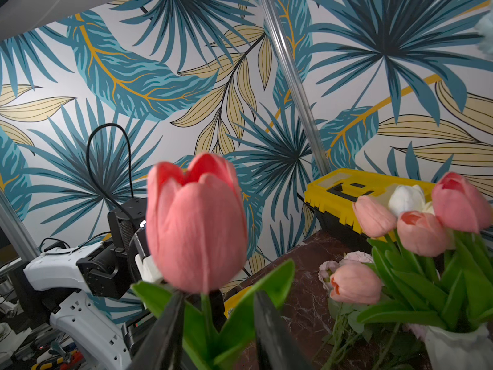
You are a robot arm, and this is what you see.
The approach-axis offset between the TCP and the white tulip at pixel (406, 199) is 136 millimetres.
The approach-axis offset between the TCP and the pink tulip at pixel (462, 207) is 78 millimetres.
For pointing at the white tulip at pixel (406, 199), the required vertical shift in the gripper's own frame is down.
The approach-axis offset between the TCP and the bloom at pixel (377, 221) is 123 millimetres.
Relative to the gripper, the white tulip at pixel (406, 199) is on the right.
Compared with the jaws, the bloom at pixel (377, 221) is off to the right.
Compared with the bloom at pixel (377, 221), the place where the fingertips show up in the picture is lower.
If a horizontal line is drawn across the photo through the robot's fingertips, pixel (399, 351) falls below it.
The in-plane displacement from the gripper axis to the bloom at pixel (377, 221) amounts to 173 millimetres right and 49 millimetres down.
